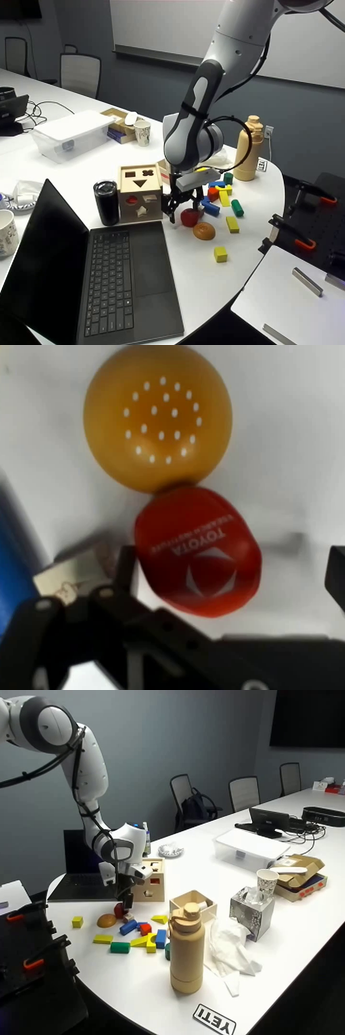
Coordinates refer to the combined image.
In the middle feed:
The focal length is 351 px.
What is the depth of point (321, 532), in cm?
18.9
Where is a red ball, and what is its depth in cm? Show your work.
Position in the image: (198, 551)
Edges: (163, 491), (229, 613)
Apparent size = sqrt((229 - 163)**2 + (613 - 491)**2) = 139 px
True size ~ 6.0 cm
Distance from the camera = focal length * true size / apparent size = 351 * 6.0 / 139 = 15.2 cm
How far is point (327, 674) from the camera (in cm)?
8.4
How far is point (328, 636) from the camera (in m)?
0.198
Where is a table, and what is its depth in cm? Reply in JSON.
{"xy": [311, 441], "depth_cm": 18.1}
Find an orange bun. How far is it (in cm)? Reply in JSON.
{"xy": [157, 417], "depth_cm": 14.8}
